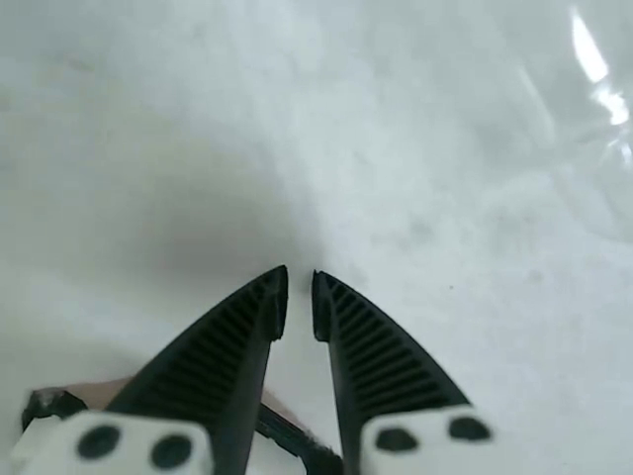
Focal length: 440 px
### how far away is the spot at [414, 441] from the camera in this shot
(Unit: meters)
0.077 meters.

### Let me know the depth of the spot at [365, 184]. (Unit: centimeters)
14.2 centimeters.

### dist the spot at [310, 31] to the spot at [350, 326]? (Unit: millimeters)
81 millimeters.

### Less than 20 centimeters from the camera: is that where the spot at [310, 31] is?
Yes.

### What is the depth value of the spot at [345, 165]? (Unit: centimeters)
13.9 centimeters.

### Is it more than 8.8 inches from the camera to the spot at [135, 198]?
No.

